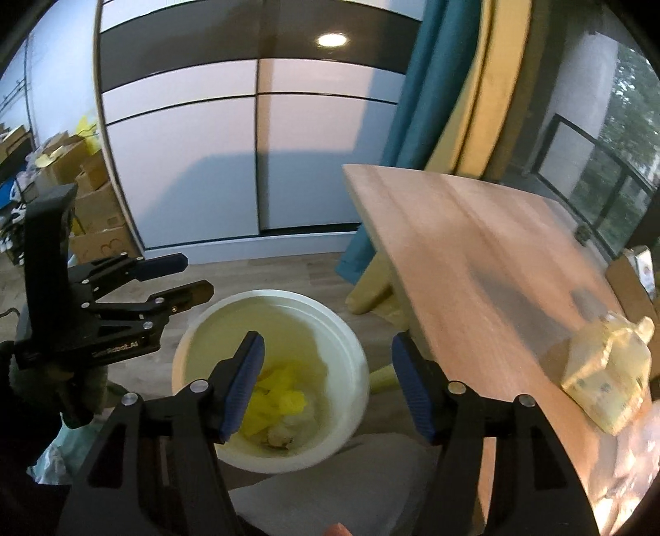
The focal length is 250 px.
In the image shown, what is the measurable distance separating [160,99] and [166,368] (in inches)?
34.86

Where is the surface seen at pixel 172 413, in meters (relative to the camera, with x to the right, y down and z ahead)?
(-0.050, 0.044, 0.061)

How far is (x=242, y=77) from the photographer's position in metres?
0.541

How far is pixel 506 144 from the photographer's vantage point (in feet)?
1.473

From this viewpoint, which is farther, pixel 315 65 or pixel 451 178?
pixel 315 65

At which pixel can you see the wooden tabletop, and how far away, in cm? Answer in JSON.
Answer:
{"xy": [474, 256], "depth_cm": 21.7}

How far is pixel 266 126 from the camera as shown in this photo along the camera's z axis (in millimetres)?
711

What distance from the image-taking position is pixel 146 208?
0.763m

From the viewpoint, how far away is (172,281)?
3.222 feet

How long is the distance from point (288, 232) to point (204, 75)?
74.7 cm

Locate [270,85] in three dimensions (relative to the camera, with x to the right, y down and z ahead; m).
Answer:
(-0.177, -0.583, 0.607)

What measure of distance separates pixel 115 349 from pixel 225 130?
771 millimetres

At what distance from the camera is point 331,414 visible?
259mm

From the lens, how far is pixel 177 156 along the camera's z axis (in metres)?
0.665

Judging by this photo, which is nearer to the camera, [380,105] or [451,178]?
[451,178]

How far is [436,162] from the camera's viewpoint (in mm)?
565

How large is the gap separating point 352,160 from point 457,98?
0.504 meters

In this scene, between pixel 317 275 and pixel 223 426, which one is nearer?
pixel 223 426

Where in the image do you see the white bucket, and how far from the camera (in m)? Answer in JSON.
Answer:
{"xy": [355, 351], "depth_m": 0.286}
